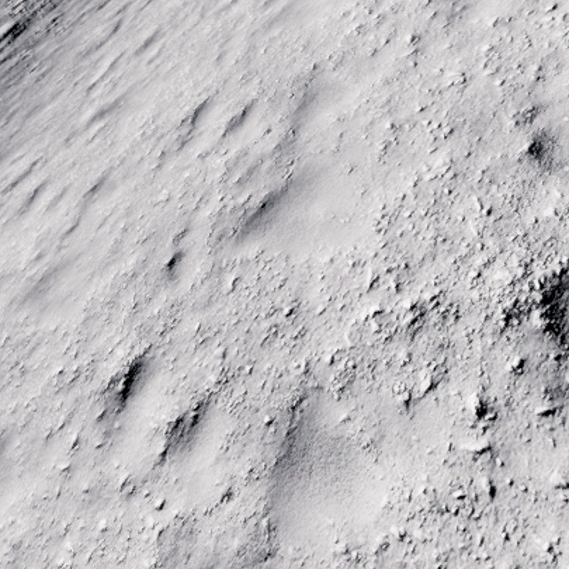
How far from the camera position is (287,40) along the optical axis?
6.64 meters

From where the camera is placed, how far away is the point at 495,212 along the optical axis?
3.56 m

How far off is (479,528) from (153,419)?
304 cm

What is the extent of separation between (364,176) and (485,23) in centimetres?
213

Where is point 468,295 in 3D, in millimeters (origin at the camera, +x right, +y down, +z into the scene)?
(1406, 68, 3421)

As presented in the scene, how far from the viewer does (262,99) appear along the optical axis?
6.26 m

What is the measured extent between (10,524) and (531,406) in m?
5.12

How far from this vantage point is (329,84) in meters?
5.57

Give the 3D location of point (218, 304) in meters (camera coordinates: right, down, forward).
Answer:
(-0.70, 0.18, 4.87)

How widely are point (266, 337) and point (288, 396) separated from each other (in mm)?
633

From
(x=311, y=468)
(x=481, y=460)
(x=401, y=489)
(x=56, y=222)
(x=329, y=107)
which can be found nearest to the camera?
(x=481, y=460)

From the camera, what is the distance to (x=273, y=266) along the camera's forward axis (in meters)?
4.71

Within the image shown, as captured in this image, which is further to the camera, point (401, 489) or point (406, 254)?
point (406, 254)

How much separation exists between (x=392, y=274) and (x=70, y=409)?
3929 millimetres

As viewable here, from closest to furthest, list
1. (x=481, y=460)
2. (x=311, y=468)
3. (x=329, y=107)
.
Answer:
(x=481, y=460) → (x=311, y=468) → (x=329, y=107)

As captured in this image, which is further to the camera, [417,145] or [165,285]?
[165,285]

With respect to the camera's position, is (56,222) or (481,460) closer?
(481,460)

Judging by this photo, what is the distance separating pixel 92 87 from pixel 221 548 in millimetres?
10194

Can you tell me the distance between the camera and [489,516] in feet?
9.26

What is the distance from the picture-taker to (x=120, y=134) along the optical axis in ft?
26.9

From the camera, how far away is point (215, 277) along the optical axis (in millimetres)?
5076

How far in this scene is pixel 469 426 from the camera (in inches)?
121

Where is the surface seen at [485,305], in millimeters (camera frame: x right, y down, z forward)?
(1487, 138, 3319)
